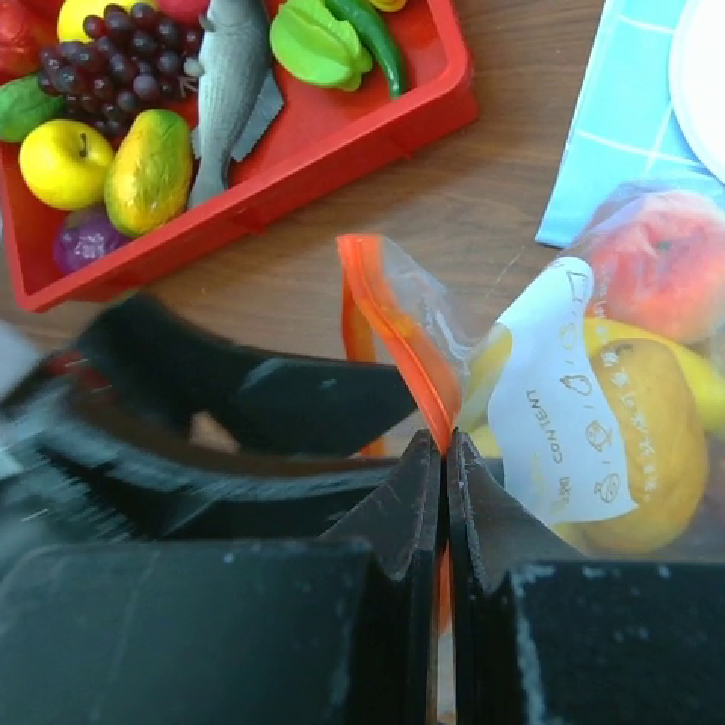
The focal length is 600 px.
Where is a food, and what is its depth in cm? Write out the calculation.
Position in the image: (64, 157)
Endpoints: (51, 205), (75, 123)
Span in pixels = sqrt((75 - 51)^2 + (205 - 123)^2) = 85 px
Actual span: about 7.6 cm
Distance from the camera = focal length * actual span / span in pixels = 600 * 7.6 / 85 = 53.6 cm
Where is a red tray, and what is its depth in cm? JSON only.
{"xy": [333, 136], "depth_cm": 39.7}
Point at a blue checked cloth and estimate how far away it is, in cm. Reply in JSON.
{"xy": [624, 135], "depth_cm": 40.1}
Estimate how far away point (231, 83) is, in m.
0.49
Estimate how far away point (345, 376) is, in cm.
22.9
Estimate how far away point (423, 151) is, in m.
0.46
